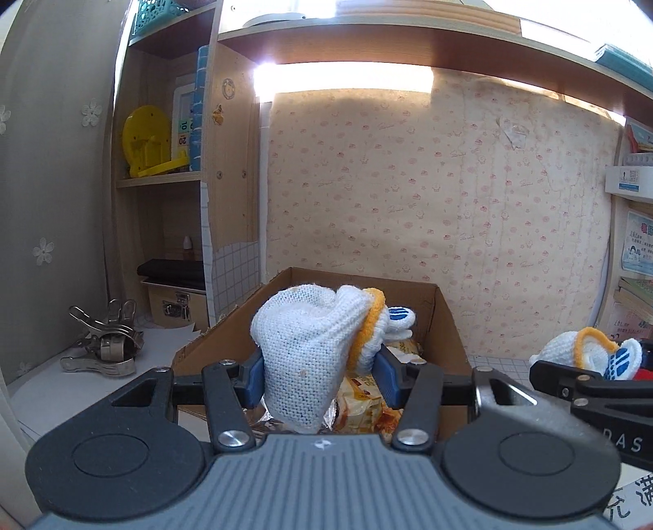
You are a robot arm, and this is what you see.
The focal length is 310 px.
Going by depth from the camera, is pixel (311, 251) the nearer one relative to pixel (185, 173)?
No.
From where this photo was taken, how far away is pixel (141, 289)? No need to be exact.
I'd estimate 48 cm.
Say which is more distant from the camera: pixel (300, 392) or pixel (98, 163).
Pixel (98, 163).
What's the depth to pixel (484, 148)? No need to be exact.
Estimated at 36 cm.
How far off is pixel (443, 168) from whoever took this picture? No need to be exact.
Depth: 38 cm.
